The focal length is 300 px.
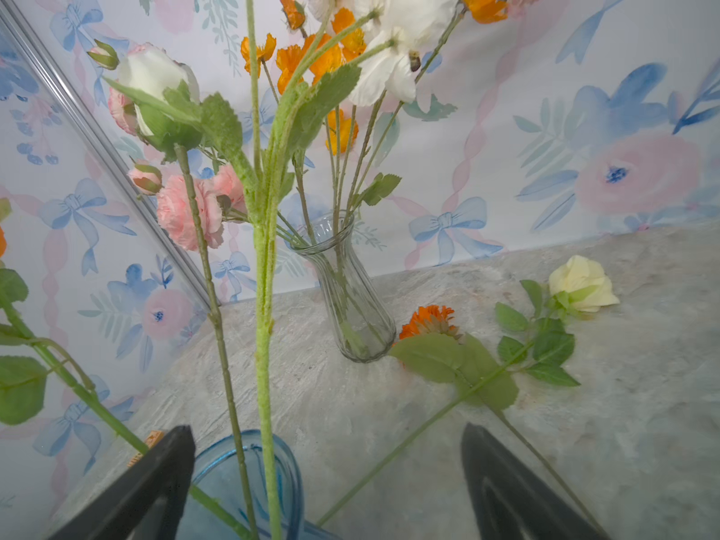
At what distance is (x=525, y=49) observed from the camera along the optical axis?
453 millimetres

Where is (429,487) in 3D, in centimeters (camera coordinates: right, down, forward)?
(7.2, 21.9, 33.5)

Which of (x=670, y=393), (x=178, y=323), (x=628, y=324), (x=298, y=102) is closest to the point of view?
(x=298, y=102)

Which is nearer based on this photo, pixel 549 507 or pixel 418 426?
pixel 549 507

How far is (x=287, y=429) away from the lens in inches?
17.76

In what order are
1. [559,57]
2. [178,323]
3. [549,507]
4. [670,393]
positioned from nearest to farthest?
1. [549,507]
2. [670,393]
3. [559,57]
4. [178,323]

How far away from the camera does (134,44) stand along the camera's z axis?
54.6 centimetres

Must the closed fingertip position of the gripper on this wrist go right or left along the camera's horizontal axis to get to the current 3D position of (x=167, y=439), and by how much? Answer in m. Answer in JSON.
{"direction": "left", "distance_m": 0.047}

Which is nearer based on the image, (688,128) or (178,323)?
(688,128)

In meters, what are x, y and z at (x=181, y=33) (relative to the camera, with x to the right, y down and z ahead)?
(-0.327, -0.403, 0.523)

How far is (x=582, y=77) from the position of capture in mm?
457

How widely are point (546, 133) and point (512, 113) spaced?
6.1cm

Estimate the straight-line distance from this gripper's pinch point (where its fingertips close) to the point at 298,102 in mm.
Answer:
154

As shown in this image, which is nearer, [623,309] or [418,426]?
[418,426]

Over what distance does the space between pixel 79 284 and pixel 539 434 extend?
0.847m

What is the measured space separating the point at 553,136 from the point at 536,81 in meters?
0.083

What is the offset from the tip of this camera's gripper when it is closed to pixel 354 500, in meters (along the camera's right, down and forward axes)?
(0.001, 0.196, 0.253)

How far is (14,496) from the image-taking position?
1.527 feet

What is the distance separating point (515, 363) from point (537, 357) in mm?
27

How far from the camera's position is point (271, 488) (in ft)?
0.573

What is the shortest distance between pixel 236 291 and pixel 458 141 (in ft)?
2.211

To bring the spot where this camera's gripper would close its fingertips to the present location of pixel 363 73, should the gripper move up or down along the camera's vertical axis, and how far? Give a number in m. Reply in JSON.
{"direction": "up", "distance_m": 0.171}

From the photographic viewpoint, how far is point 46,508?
50.0cm

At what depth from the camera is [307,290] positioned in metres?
0.750

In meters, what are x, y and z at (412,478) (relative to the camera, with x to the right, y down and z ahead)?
(0.057, 0.218, 0.346)

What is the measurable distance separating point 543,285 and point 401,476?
347 millimetres

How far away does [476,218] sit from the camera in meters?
0.601
